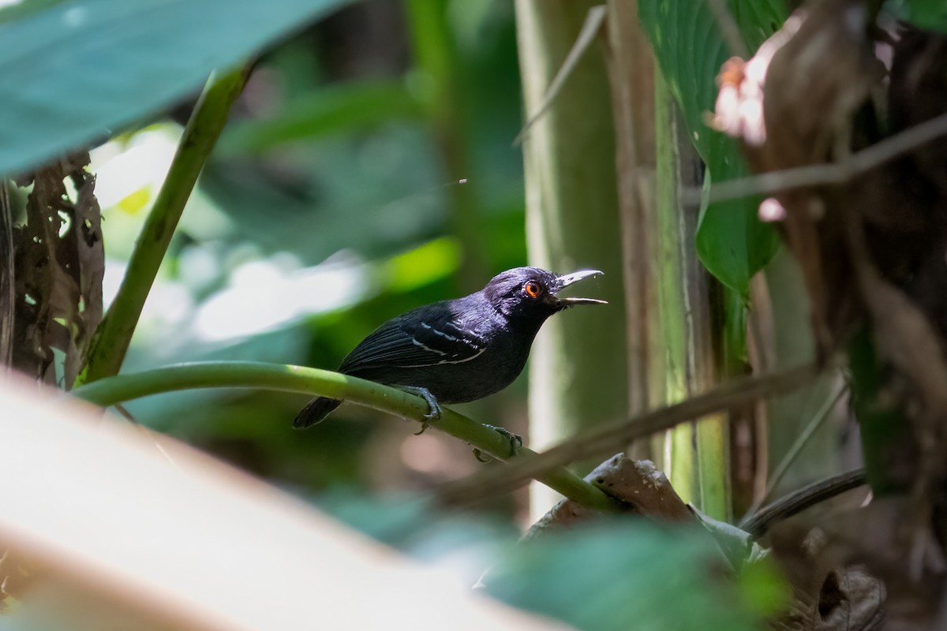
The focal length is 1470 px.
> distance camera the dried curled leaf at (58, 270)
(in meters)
approximately 0.66 meters
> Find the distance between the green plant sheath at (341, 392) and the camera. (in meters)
approximately 0.59 meters
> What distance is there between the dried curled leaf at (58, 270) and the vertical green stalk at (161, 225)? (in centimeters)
approximately 5 centimeters
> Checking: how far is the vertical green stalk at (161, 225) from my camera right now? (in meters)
approximately 0.66 meters
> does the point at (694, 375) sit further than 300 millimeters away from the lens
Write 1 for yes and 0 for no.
1
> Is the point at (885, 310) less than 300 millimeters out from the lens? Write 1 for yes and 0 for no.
0
